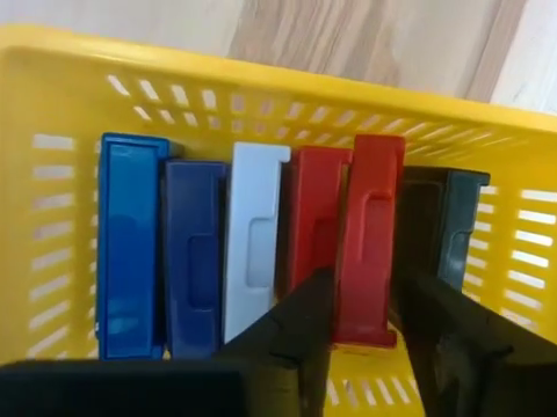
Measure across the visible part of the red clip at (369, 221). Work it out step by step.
True size ≈ 4.9 cm
Edges: (364, 345), (373, 135)
Size in the image = sqrt((373 - 364)^2 + (345 - 135)^2) = 210 px
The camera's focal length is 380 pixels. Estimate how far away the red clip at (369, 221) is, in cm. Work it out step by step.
Depth = focal length * true size / size in the image = 380 * 4.9 / 210 = 8.9 cm
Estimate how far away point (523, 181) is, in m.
0.125
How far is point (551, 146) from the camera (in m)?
0.108
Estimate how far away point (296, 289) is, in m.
0.086
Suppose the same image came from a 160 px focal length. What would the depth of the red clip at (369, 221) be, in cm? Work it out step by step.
Depth = focal length * true size / size in the image = 160 * 4.9 / 210 = 3.7 cm
